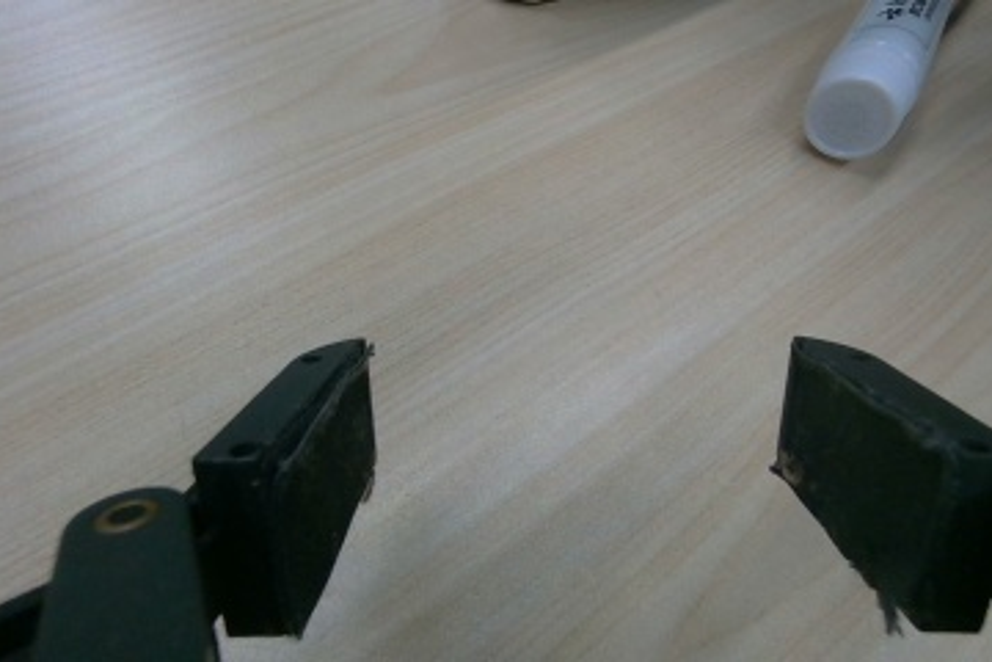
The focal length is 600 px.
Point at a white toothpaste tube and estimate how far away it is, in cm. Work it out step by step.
Pixel: (869, 81)
Edges: (835, 50), (919, 92)
Apparent span = sqrt((919 - 835)^2 + (92 - 50)^2) = 94 px
Real span ≈ 2.7 cm
Distance = focal length * real span / apparent span = 600 * 2.7 / 94 = 17.2 cm
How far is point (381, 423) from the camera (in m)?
0.134
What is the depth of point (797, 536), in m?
0.126
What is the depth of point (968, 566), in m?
0.066
